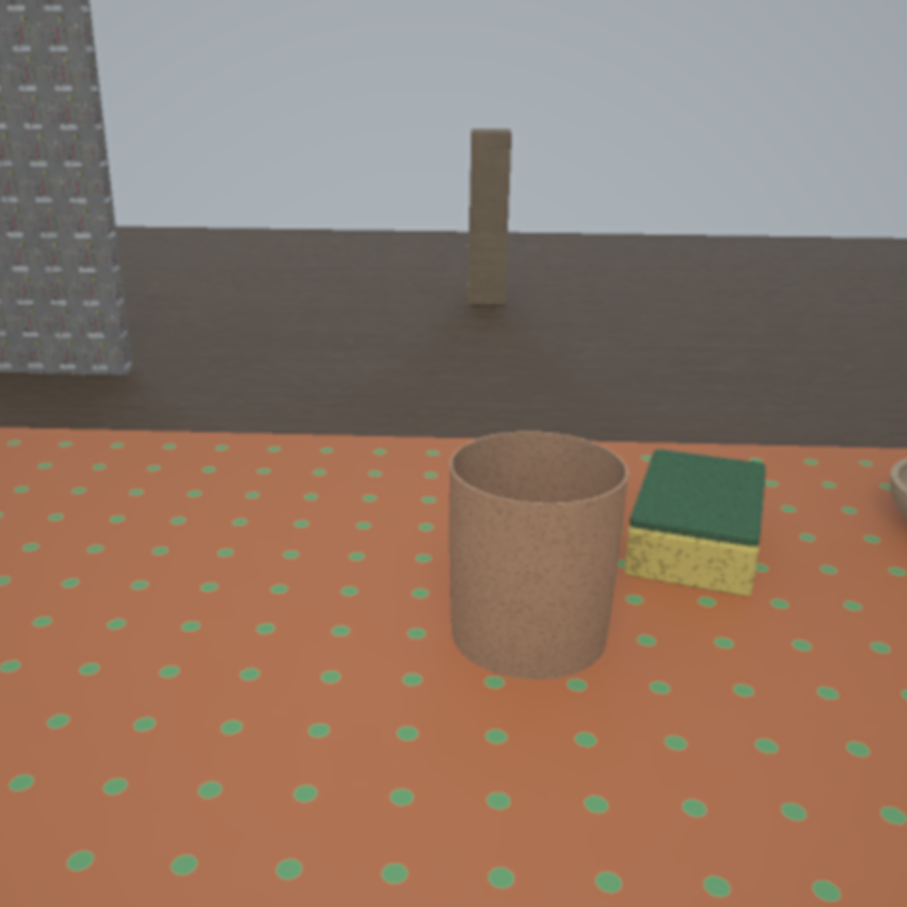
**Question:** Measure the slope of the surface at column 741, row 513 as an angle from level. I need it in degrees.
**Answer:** 0

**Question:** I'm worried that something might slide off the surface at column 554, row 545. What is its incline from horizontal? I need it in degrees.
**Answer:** 89

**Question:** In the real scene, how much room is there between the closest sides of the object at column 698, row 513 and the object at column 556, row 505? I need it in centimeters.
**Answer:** 4.0

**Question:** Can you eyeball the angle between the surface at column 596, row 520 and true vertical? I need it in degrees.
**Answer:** 0

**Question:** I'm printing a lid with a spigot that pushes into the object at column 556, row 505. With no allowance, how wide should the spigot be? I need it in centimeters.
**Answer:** 7.7

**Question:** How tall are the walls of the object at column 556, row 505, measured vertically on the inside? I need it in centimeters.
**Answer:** 8.1

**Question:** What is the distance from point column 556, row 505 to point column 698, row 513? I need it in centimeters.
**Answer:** 14.5

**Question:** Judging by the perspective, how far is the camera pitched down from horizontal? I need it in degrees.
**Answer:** 23

